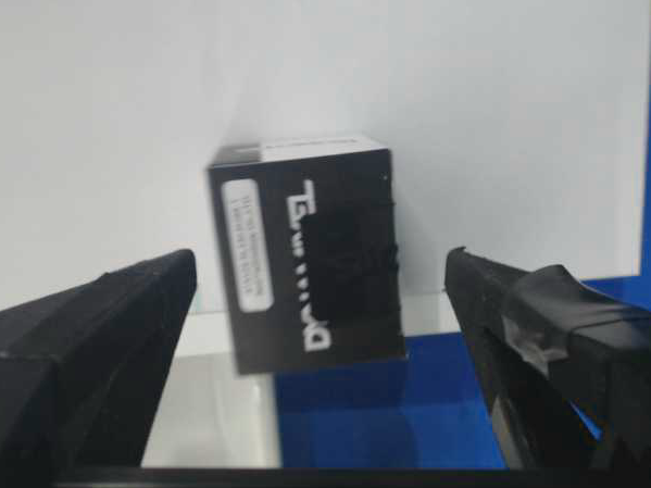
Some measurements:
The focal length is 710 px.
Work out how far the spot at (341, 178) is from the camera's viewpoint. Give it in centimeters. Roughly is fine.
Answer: about 19 centimeters
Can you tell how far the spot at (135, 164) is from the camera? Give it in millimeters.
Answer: about 236 millimeters
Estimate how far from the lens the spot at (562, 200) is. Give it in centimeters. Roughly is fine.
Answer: about 25 centimeters
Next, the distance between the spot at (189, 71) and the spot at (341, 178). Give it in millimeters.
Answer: about 77 millimeters
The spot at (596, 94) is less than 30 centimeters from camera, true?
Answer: yes
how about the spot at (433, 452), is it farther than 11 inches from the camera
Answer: yes
